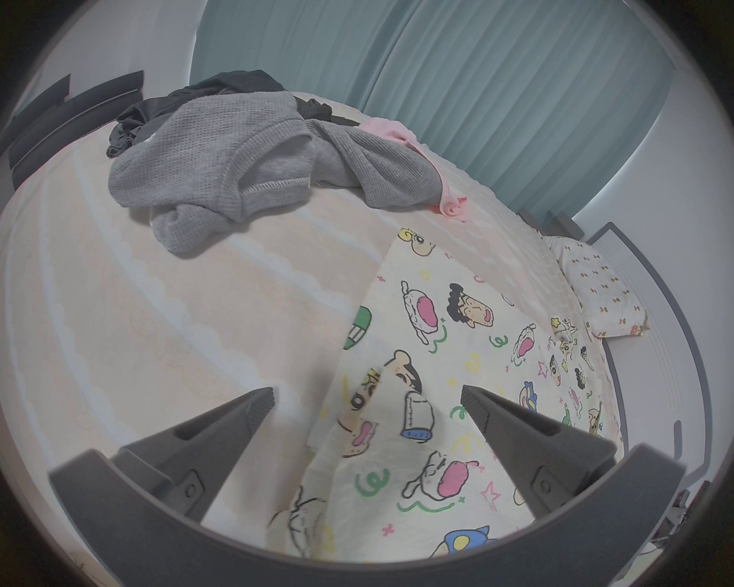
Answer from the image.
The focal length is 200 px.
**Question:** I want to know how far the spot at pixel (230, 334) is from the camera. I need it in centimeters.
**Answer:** 10.7 centimeters

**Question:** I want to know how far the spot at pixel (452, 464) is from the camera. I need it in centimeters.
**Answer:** 9.3 centimeters

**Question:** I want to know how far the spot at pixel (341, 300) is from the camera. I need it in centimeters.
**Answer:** 15.3 centimeters

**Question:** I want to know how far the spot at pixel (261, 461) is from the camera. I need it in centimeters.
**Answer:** 7.6 centimeters

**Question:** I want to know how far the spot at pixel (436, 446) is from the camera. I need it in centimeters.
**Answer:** 9.9 centimeters

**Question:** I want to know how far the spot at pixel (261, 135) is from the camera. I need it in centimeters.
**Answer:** 12.7 centimeters

